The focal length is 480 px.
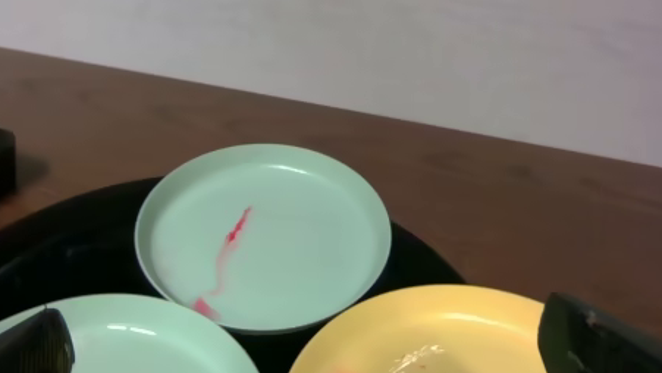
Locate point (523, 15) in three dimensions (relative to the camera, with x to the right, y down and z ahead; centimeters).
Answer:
(20.1, -18.0, 50.8)

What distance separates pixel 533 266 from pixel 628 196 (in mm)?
186

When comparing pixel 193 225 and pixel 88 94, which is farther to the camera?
pixel 88 94

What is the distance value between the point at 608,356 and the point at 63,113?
572 mm

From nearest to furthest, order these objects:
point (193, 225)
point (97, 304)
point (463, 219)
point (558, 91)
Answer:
point (97, 304), point (193, 225), point (463, 219), point (558, 91)

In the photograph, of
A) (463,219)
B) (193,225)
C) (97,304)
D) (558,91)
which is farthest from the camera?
(558,91)

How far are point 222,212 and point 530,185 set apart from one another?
12.38 inches

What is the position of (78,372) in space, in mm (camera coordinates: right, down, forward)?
(-139, 102, 254)

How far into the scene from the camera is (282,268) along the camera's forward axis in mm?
336

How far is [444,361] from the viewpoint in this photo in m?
0.29

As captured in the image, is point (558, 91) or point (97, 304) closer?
point (97, 304)

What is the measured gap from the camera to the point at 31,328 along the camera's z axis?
8.1cm

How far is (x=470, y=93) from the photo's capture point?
56.0 centimetres

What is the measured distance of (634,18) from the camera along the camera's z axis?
48.9 cm

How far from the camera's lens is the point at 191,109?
22.07 inches

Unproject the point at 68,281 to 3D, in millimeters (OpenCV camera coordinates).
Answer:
(-177, 64, 309)

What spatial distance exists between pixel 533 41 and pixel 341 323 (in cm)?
39.4

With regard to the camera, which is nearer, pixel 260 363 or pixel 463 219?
pixel 260 363

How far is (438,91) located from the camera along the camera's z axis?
567 mm

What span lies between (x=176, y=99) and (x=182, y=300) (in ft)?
1.13

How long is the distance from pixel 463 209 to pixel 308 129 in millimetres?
196

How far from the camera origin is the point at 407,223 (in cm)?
42.0

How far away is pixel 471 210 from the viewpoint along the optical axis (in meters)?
0.45
